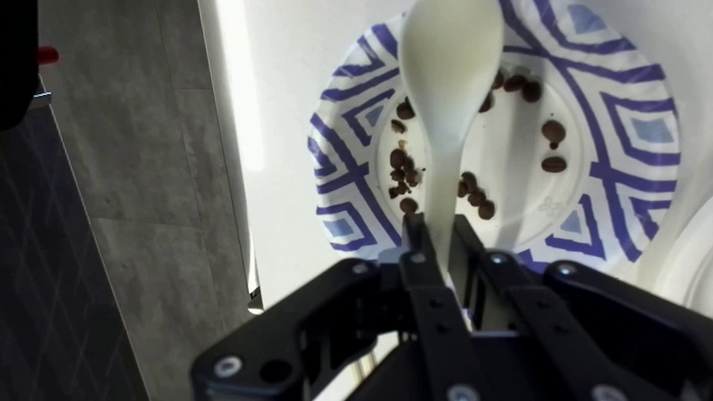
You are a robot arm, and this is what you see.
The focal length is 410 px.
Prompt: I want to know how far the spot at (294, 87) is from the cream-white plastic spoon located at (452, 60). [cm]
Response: About 9.3 cm.

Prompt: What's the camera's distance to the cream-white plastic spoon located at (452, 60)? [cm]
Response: Depth: 14.5 cm.

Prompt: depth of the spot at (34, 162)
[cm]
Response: Depth: 150.3 cm.

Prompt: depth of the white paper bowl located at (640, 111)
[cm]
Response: About 14.8 cm.

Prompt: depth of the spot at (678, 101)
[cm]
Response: It's roughly 17.5 cm from the lens.

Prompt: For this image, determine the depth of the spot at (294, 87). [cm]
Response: It's 21.0 cm away.

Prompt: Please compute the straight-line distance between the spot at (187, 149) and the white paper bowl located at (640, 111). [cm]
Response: Just about 133.7 cm.

